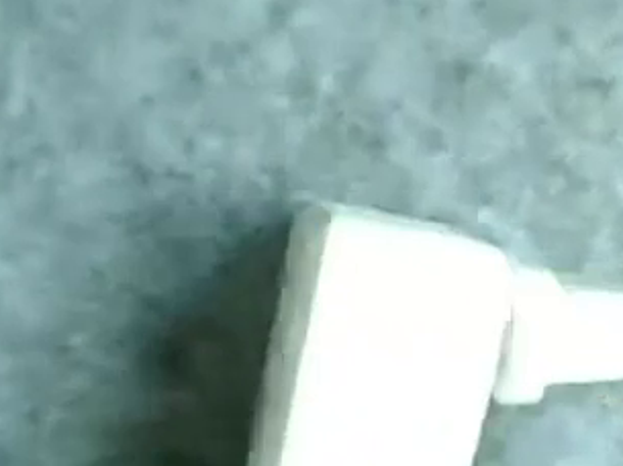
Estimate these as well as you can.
How far is pixel <88, 189> from me, looking through this camera? A rough figure will do. -> Approx. 4 in.
whats closer to the camera the held socket at <366, 424> or pixel <148, 385> -> The held socket at <366, 424>.
How much distance separates the camera from the seated plug at <621, 338>? A rough figure will do. -> Approx. 4 in.
does pixel <303, 411> sit closer to the lens than pixel <548, 92> does -> Yes.
Pixel <50, 297> — depth? A rough figure will do. -> Approx. 4 in.
Compute the depth of pixel <154, 285> in camera coordinates. A rough figure will do. -> Approx. 4 in.
